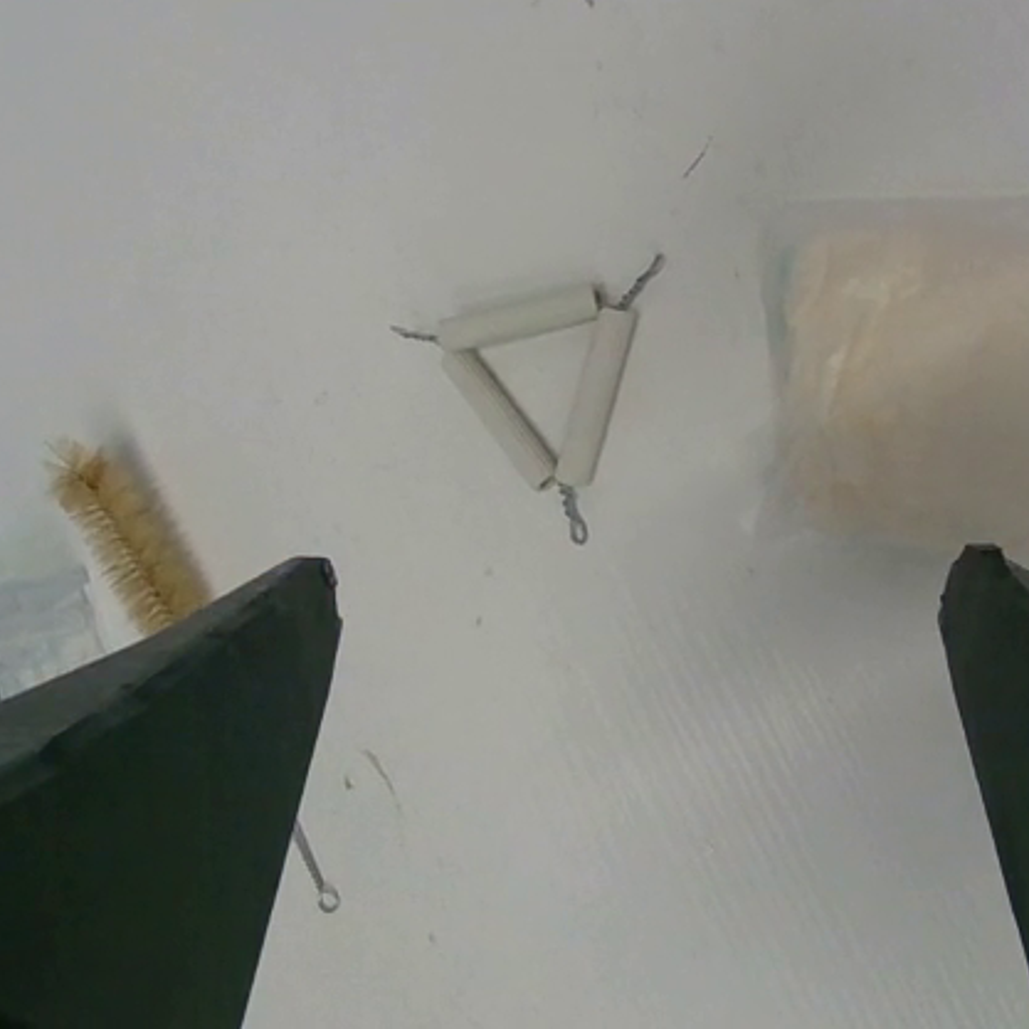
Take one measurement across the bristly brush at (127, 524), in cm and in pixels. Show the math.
Actual size ≈ 3.0 cm
Endpoints: (89, 549), (158, 506)
Size in the image = √((158 − 89)² + (549 − 506)²) = 81 px
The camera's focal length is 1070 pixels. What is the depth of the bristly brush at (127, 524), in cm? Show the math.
Depth = focal length × actual size / size in the image = 1070 × 3.0 / 81 = 39.6 cm
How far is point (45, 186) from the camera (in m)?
0.46
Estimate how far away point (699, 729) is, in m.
0.31
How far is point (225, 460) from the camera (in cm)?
40.3
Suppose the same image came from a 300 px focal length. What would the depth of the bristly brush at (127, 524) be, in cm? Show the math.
Depth = focal length × actual size / size in the image = 300 × 3.0 / 81 = 11.1 cm
